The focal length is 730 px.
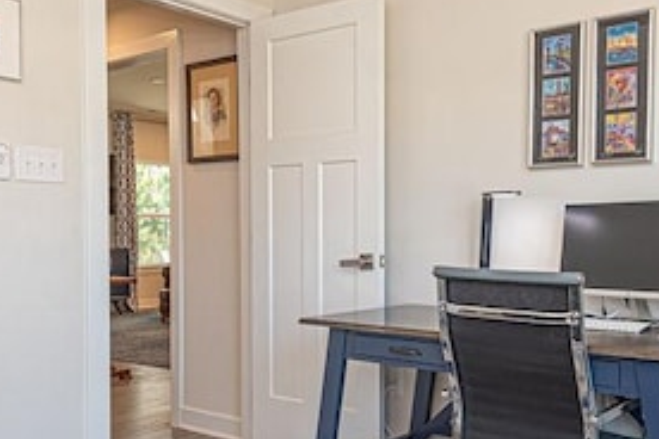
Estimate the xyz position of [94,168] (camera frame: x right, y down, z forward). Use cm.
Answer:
(-90, -19, 299)

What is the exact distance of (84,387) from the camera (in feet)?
9.65

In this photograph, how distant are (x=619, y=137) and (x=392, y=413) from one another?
1.56 m

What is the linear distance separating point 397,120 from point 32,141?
1452 mm

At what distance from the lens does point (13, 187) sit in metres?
2.78

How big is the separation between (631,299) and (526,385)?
0.70m

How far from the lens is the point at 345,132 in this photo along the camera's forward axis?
128 inches

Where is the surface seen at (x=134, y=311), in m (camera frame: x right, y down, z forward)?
(-2.51, 1.23, 9.88)

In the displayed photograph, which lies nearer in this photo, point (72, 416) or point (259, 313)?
point (72, 416)

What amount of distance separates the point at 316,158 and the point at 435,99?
607 millimetres

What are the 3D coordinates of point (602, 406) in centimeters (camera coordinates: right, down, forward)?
(78, 53, 198)

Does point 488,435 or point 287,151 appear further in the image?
point 287,151

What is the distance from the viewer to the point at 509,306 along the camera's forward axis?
6.28 ft

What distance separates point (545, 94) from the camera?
275cm

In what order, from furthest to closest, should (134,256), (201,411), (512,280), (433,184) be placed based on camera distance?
(134,256) → (201,411) → (433,184) → (512,280)

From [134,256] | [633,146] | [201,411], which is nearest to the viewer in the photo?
[633,146]

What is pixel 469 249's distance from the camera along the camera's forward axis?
117 inches

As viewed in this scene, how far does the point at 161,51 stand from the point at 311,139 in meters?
1.69

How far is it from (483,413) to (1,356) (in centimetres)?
173

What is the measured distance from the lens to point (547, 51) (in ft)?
9.00

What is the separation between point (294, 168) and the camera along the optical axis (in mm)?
3440

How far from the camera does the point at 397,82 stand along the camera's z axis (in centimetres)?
326
